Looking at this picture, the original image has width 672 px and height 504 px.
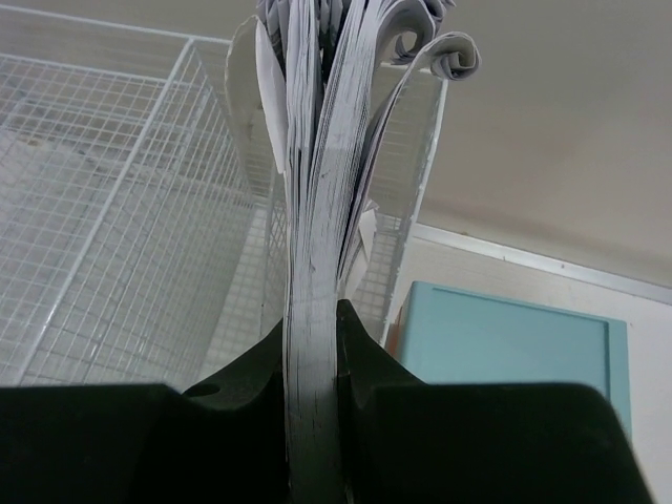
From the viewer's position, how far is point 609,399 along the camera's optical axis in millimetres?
292

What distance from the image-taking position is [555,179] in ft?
1.245

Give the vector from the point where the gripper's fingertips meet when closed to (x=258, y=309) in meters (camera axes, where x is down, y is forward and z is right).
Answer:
(0.042, 0.324, -0.085)

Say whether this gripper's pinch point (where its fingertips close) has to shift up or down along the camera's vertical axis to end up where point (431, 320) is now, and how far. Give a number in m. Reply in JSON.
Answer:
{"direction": "down", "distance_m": 0.031}

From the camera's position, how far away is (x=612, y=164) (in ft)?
1.114

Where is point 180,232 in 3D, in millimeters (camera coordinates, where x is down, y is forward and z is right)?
(-18, 331, -126)

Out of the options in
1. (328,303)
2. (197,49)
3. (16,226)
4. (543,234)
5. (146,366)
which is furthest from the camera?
(16,226)

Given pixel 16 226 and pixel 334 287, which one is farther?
pixel 16 226

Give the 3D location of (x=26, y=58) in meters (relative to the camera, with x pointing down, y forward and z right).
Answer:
(-0.180, 0.376, -0.285)

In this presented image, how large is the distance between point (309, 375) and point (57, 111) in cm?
49.6

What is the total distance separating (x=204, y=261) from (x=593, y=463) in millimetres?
390

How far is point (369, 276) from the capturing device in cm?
48.4

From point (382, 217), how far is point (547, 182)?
7.46 inches

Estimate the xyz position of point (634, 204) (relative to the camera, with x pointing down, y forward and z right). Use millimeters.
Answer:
(-47, 377, 273)

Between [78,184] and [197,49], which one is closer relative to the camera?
[197,49]

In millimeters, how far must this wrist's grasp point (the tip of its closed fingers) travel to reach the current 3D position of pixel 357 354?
57

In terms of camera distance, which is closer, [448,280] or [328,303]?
[328,303]

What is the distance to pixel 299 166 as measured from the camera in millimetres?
94

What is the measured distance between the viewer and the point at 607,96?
0.926 ft

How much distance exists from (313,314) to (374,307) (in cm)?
38.5

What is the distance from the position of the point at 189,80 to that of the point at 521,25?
0.743ft

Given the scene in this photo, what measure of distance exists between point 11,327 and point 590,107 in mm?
606

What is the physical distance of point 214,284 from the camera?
430 mm

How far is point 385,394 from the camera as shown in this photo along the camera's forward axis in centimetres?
3.4

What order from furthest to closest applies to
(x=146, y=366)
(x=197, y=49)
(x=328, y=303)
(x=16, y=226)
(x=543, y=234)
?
(x=16, y=226) > (x=543, y=234) > (x=146, y=366) > (x=197, y=49) > (x=328, y=303)

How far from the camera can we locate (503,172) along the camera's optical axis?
393mm

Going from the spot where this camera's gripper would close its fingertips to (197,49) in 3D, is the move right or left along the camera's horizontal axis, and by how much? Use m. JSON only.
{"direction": "left", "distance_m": 0.096}
